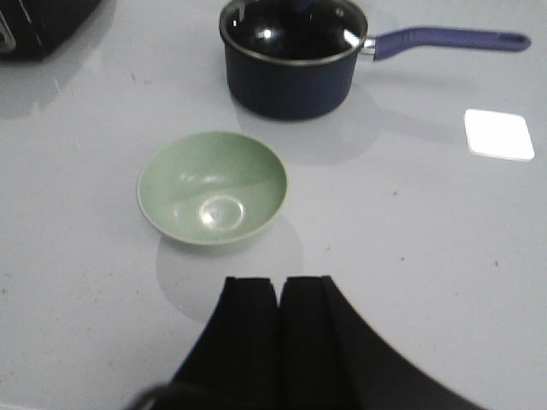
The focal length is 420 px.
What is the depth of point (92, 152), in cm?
47.1
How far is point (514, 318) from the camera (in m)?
0.370
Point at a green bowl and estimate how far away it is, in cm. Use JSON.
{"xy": [211, 188], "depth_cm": 44.8}
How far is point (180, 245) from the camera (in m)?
0.403
